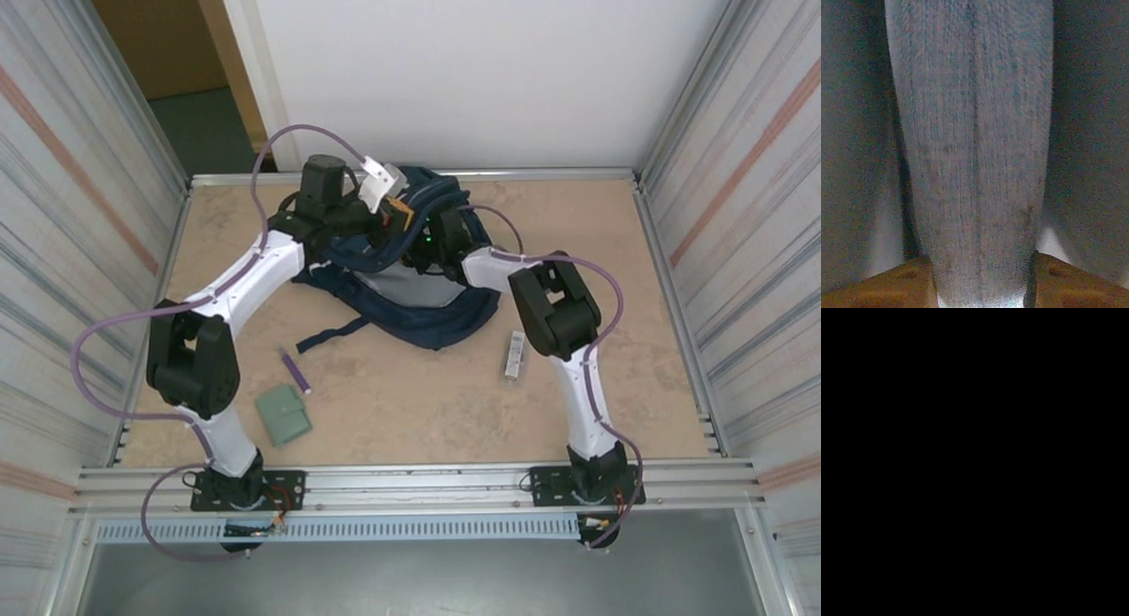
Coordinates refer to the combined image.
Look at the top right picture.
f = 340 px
| the grey-blue fabric pouch at pixel x=968, y=120 distance (gripper tips) | 4.9 cm |
